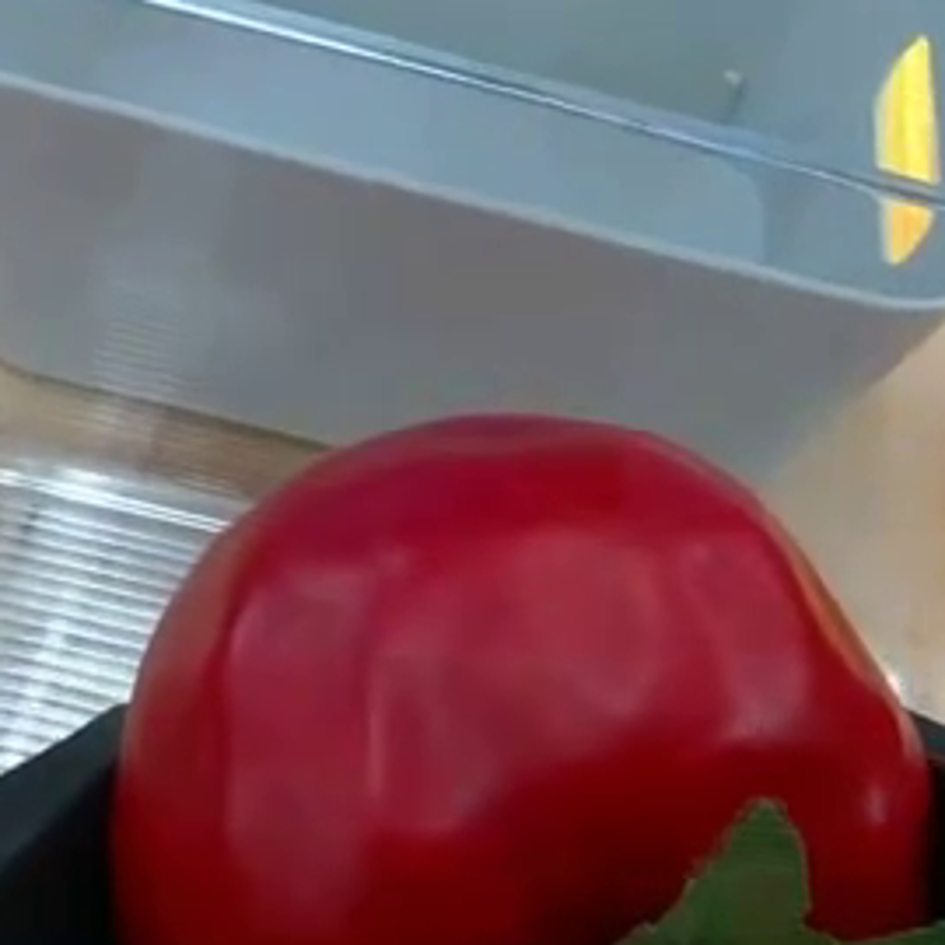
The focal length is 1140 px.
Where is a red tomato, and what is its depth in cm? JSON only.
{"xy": [509, 656], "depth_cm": 7.3}
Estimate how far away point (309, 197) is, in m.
0.17
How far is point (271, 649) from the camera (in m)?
0.08
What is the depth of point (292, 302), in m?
0.20
